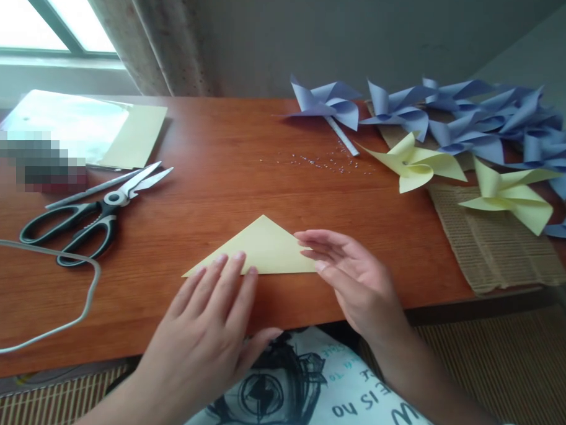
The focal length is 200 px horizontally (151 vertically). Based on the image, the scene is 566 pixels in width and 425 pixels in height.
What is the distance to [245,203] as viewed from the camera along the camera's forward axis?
282 millimetres

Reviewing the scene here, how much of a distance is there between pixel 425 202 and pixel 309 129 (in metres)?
0.257

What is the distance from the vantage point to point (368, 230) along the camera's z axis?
1.008 feet

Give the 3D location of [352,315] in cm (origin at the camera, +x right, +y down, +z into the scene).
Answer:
(6.1, 12.1, 18.2)

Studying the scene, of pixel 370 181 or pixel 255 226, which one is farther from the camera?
pixel 370 181

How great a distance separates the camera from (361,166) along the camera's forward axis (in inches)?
13.73

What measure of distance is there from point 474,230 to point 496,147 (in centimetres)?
20.8

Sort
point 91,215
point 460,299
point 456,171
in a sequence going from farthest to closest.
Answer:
point 456,171
point 460,299
point 91,215

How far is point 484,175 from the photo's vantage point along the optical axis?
354mm

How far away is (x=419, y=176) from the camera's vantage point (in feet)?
1.132

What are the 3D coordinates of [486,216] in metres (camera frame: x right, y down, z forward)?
(0.335, 0.009, 0.358)

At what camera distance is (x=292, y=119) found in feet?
1.162

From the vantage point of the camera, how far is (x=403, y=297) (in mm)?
284

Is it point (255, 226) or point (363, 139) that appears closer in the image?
point (255, 226)

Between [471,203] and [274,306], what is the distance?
1.242ft

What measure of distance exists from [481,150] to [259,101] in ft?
1.397

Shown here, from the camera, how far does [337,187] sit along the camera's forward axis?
324 millimetres

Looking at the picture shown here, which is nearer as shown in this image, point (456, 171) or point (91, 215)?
point (91, 215)

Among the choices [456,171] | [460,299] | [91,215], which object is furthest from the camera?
[456,171]

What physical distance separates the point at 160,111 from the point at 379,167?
1.247 feet

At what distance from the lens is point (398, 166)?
349mm

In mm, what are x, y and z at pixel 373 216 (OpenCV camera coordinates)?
(138, 9, 318)

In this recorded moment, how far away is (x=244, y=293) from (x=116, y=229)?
0.629ft
